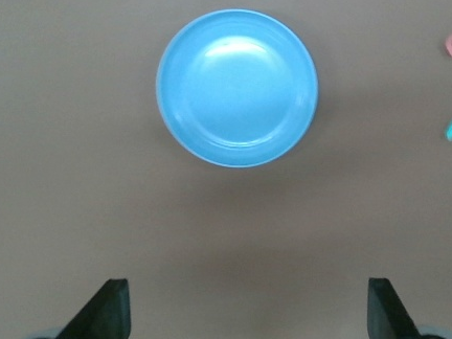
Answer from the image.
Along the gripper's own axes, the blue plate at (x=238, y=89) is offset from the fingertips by 3.8 cm to the left, 8.8 cm up and 36.9 cm forward.
